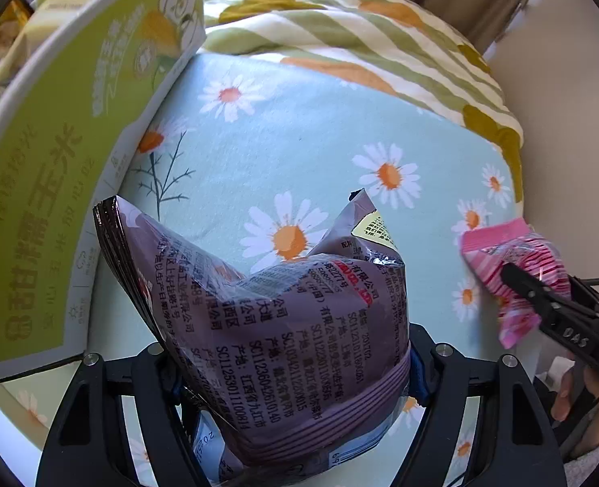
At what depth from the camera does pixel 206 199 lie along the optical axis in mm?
171

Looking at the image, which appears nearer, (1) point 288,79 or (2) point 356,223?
(2) point 356,223

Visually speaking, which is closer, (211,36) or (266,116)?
(266,116)

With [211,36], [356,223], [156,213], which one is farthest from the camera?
[211,36]

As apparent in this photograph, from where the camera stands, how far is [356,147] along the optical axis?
20.1 cm

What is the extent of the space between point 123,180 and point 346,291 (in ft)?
0.639

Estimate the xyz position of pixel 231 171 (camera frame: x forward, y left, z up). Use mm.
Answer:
(179, 52, 55)

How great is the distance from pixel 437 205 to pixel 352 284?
0.180 metres

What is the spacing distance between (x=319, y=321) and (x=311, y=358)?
0.010 meters

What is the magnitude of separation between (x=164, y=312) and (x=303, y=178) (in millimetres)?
150

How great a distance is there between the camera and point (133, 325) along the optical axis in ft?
0.471

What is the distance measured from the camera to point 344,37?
1.567 feet

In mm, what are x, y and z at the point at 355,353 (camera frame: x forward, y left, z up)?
(65, -16, -32)

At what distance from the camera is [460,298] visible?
18.7 cm

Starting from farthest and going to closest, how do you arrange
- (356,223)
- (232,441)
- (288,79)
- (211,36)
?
(211,36) → (288,79) → (356,223) → (232,441)

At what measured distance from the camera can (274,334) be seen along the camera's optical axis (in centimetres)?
5.9

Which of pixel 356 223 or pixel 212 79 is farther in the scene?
pixel 212 79

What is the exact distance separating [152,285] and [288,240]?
118 mm

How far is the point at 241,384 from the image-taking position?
0.183 feet

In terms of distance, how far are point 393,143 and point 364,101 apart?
0.055m

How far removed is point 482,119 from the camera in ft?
1.677

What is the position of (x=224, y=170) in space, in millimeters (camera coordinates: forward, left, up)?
(178, 57, 55)

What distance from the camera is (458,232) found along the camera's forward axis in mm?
201
